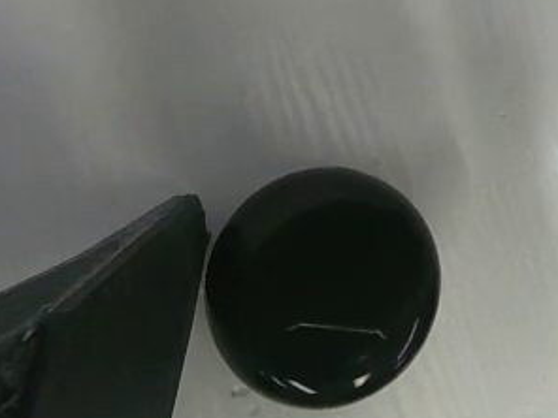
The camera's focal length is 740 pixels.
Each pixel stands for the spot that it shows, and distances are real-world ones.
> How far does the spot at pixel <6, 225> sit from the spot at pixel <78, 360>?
6.3 cm.
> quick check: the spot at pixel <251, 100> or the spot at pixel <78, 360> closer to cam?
The spot at pixel <78, 360>.
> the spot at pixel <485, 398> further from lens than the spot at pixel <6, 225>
Yes.
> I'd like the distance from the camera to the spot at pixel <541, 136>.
17.5 cm.
